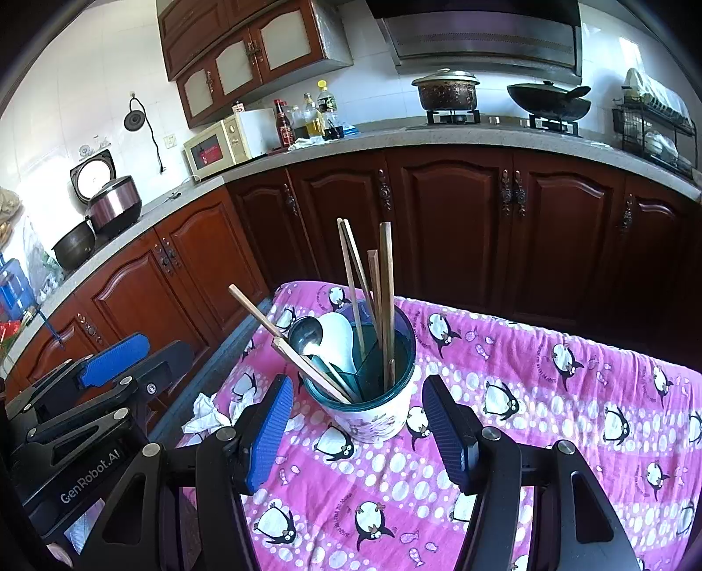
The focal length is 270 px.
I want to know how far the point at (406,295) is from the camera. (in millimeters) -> Estimated at 1117 millimeters.
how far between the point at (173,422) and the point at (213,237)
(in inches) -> ~35.0 inches
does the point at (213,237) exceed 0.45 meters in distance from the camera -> yes
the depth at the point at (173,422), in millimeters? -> It's 986 millimeters away.
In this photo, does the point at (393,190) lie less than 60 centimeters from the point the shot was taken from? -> no
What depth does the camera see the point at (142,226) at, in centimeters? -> 76.3 centimeters, roughly.
